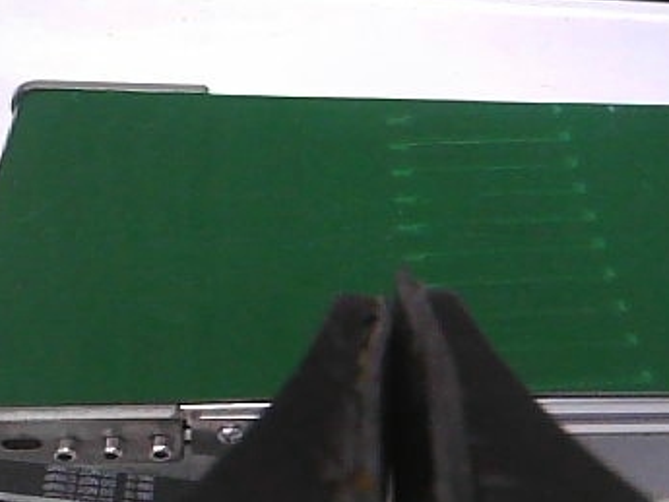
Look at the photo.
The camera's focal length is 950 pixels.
Prompt: Between the spot at <206, 30> and the spot at <18, 233>, which is further from where the shot was taken?
Response: The spot at <206, 30>

Prompt: what is distance of the spot at <637, 82> to the camera
Response: 0.539 m

Prompt: Which sits in front relative to the camera, the spot at <289, 74> or the spot at <0, 183>?
Response: The spot at <0, 183>

Prompt: Give me the range from the camera to the spot at <509, 481>.
Response: 0.075 m

Prompt: Looking at this photo, what's the depth of the spot at <173, 113>?
Response: 0.397 m

Prompt: Judging from the image, how far is the spot at <173, 113> from the spot at <637, 82>?
Response: 0.285 m

Prompt: Tell me how far it is between the spot at <509, 481> and the spot at <206, 30>.
Response: 0.499 m

Prompt: Judging from the image, how far is the spot at <0, 183> from the spot at <289, 74>?
Response: 0.198 m

